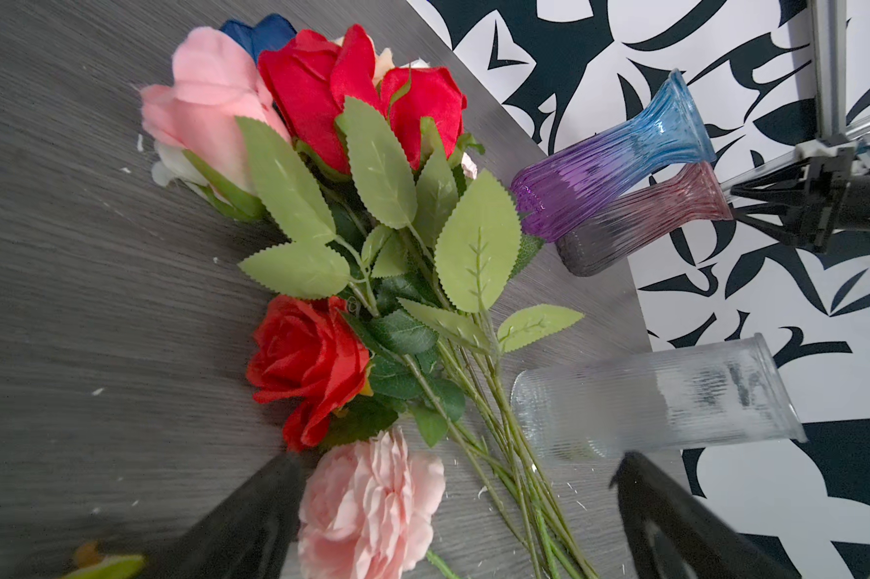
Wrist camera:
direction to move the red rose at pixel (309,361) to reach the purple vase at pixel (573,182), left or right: right
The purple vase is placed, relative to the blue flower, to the right in this shot.
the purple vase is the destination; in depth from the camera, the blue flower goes farther
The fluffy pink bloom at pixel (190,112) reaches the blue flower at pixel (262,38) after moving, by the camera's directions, 0.1 inches right, 2.0 inches up and 1.5 inches forward.
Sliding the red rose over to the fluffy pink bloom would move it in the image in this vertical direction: up.
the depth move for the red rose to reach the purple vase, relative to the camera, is farther
